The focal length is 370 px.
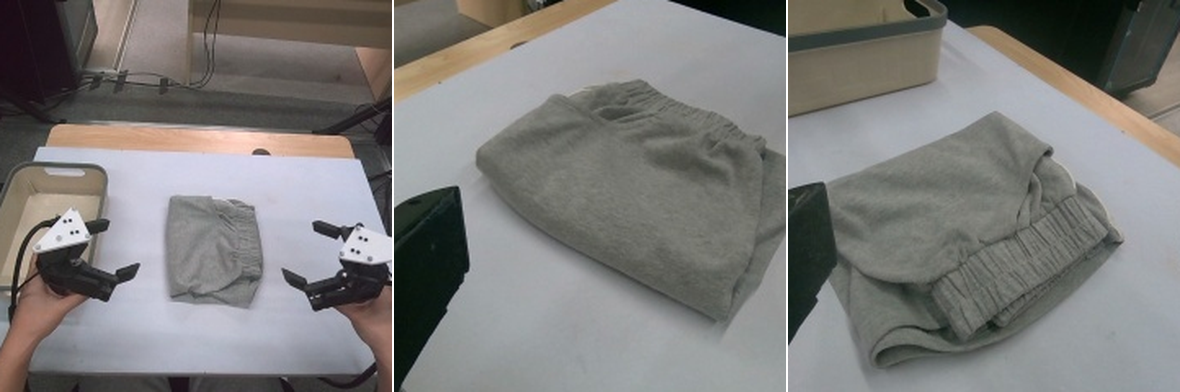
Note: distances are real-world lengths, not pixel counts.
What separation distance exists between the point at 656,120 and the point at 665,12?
0.33 meters

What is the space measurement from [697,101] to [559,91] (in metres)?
0.15

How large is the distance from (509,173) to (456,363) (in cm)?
13.1

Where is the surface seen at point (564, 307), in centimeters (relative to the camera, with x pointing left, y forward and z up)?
(1.6, 24.3, -7.2)

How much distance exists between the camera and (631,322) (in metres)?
0.23

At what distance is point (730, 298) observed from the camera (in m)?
0.22

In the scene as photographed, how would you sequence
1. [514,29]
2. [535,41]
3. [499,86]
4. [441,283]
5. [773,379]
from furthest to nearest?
[514,29], [535,41], [499,86], [773,379], [441,283]

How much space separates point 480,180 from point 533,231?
0.07 metres

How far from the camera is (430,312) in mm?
76

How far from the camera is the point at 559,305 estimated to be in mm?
244

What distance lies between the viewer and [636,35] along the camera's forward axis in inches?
20.19

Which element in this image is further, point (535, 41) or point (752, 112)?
point (535, 41)

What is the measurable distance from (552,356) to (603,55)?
374mm

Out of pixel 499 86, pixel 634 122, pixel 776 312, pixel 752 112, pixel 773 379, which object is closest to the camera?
pixel 773 379

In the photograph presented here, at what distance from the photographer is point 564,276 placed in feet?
0.85

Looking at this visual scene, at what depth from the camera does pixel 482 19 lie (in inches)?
82.95

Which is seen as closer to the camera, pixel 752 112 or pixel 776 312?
pixel 776 312

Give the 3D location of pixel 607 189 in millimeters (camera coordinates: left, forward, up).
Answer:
(-13, 276, 5)

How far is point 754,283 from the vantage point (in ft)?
0.83

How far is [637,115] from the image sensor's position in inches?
12.77

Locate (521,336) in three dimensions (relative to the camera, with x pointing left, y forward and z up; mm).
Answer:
(42, 230, -86)

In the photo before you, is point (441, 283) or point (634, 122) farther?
point (634, 122)

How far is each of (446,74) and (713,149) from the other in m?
0.35
